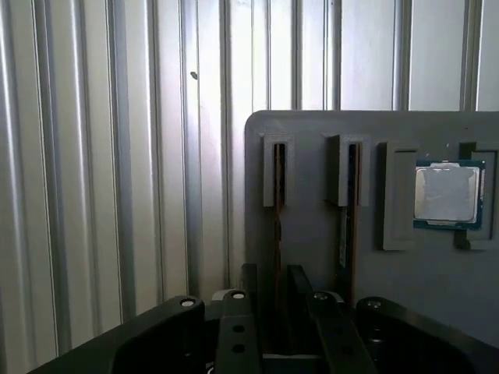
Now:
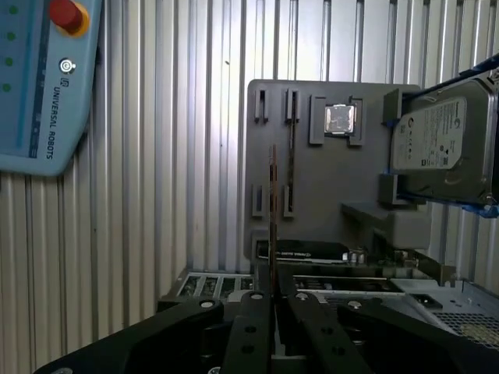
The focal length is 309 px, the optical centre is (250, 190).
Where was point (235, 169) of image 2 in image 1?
hidden
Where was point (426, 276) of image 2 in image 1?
out of view
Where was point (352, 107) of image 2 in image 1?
[475, 171]
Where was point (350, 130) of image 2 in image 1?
[470, 219]
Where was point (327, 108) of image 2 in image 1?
[418, 171]
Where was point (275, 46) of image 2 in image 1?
[300, 37]
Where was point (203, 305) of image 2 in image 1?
on the gripper
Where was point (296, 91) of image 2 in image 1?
[357, 143]
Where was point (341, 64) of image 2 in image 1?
[440, 72]
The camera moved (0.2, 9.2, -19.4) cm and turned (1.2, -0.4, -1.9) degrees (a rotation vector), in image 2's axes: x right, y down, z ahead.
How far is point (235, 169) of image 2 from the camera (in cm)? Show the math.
Same point in image 1: hidden, so can't triangulate
Depth ≈ 37.4 cm
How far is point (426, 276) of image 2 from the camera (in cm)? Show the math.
Same point in image 1: out of view, so can't triangulate
Depth ≈ 38.6 cm
